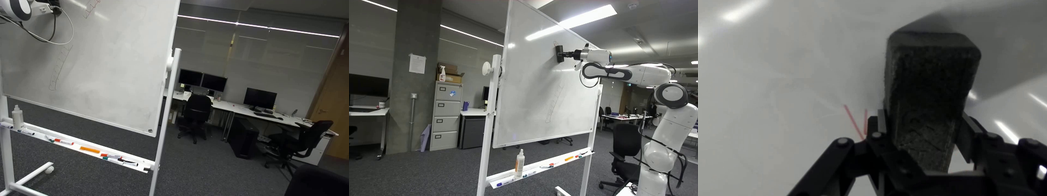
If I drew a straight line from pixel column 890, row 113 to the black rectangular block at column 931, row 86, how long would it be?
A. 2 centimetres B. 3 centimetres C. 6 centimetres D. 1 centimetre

B

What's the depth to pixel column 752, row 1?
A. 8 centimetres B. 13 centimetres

B

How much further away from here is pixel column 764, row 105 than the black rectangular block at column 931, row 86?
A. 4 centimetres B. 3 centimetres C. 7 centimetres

A

